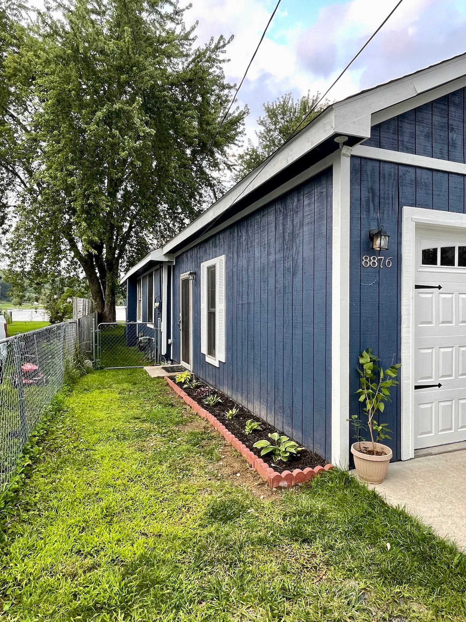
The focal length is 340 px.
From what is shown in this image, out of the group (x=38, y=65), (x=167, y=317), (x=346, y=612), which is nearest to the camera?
(x=346, y=612)

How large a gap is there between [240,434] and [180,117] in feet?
41.1

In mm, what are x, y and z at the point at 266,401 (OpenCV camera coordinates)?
(374, 994, 3791)

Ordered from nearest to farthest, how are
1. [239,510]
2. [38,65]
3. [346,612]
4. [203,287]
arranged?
[346,612], [239,510], [203,287], [38,65]

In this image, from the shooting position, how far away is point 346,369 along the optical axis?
2.62 meters

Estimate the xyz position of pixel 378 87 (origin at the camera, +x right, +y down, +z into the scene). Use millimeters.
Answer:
(1020, -1563, 2408)

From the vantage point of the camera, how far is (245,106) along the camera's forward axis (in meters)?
15.8

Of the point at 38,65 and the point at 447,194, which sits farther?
the point at 38,65

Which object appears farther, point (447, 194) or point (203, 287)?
point (203, 287)

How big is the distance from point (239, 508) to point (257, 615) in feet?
2.60

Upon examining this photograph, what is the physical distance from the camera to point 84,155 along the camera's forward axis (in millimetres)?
11375

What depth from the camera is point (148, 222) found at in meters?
13.7

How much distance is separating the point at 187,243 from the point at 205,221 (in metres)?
1.80

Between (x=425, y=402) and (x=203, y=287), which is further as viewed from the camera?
(x=203, y=287)

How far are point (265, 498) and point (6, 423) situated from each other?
2.18 meters

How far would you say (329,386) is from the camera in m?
2.73

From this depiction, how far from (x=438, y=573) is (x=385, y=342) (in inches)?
60.7

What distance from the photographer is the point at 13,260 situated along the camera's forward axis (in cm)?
1367

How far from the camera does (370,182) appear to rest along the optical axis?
2750 mm

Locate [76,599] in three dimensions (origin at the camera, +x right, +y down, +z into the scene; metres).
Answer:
(-0.73, 1.34, 1.60)

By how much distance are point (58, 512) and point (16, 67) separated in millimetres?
14156

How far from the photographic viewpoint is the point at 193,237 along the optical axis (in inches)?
251

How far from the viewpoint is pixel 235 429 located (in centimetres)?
372
